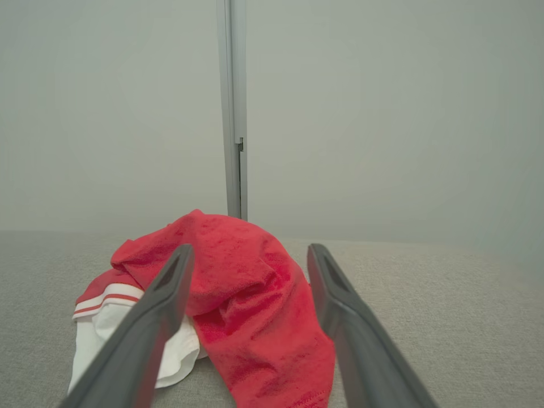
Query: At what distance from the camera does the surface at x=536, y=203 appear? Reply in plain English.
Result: 701 millimeters, roughly.
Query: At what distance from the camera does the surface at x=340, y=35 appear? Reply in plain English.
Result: 627 millimeters, roughly.
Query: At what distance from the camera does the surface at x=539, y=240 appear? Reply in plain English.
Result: 730 millimeters, roughly.
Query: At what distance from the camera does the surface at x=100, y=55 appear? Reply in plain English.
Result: 670 millimeters, roughly.
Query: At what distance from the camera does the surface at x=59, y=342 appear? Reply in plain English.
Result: 228 millimeters, roughly.
